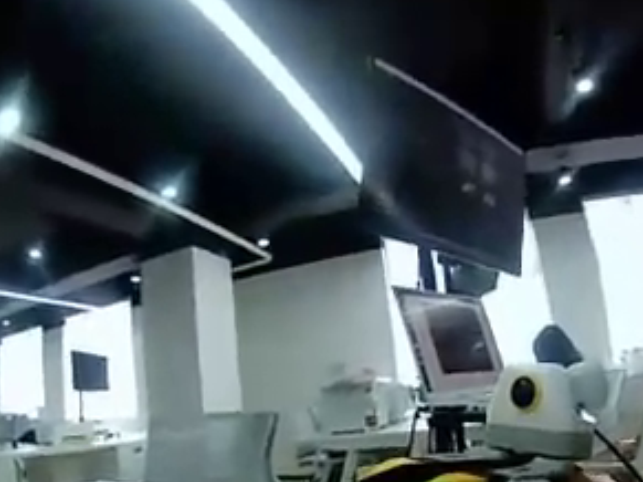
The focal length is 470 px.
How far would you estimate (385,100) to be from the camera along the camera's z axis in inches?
34.78

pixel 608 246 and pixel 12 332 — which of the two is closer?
pixel 608 246

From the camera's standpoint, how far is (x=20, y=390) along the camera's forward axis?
4869mm

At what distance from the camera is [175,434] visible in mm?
1790

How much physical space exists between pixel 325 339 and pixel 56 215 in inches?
115.90

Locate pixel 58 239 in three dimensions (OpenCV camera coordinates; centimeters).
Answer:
(-248.5, -11.3, 397.2)

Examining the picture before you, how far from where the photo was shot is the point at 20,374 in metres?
4.975

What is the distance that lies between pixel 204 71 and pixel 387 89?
206.3cm

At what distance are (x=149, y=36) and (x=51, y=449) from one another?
2.497 m

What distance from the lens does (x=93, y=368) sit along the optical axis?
3.371 metres

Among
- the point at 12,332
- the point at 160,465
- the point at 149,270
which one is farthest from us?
the point at 12,332

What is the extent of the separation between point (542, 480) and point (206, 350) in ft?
13.611

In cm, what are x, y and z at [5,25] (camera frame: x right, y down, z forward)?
(-153.3, -126.6, 185.8)

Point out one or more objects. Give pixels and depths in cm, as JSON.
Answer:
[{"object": "hanging monitor", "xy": [451, 144], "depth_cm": 97.6}]

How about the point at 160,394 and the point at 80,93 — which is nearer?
the point at 80,93

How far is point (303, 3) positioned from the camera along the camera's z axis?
87.72 inches

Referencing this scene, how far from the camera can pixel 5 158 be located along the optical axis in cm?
278.8

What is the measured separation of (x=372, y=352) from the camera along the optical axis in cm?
457.7
